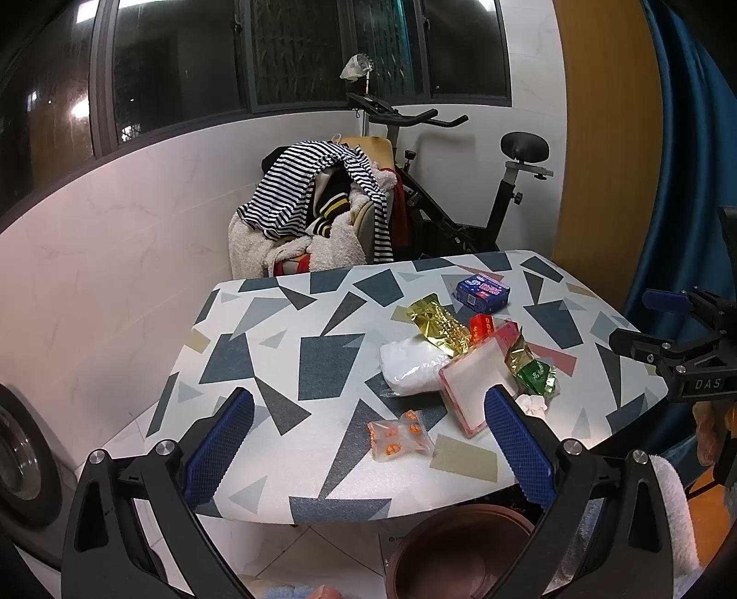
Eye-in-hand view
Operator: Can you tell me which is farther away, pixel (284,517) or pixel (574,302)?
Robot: pixel (574,302)
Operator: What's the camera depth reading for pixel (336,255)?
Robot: 86.1 centimeters
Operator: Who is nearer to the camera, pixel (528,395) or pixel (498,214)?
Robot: pixel (528,395)
